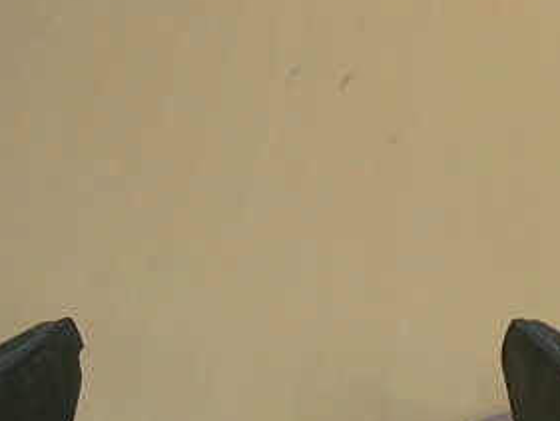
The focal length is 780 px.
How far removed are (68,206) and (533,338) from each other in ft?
1.120

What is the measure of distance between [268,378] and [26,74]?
241 mm

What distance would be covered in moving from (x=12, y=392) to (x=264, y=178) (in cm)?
33.7

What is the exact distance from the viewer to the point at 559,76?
51.3 cm

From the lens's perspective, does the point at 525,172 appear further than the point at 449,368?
Yes

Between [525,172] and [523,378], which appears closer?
[523,378]

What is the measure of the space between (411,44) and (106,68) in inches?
7.75

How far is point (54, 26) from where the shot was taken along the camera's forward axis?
0.506 metres

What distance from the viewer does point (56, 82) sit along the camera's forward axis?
1.579 feet

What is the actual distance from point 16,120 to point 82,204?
2.83 inches

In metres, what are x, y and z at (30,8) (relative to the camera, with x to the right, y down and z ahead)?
(-0.159, -0.128, 0.513)

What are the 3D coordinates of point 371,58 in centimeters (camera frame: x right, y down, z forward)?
(6.0, -9.8, 50.9)

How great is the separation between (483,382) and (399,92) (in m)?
0.195

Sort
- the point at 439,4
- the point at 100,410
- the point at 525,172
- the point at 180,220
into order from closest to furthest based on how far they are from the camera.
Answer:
the point at 100,410 < the point at 180,220 < the point at 525,172 < the point at 439,4

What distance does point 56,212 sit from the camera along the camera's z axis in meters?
0.431

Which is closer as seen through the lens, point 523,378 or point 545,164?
point 523,378

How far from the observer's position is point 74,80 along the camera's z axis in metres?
0.483

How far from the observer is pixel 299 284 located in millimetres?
416

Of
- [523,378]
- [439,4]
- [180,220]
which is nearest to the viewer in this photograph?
[523,378]

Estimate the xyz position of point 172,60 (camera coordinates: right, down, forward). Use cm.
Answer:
(-6.7, -9.3, 49.6)

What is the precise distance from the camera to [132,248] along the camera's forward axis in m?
0.422

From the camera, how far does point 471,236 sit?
0.439 metres

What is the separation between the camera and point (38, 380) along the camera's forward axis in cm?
13.1
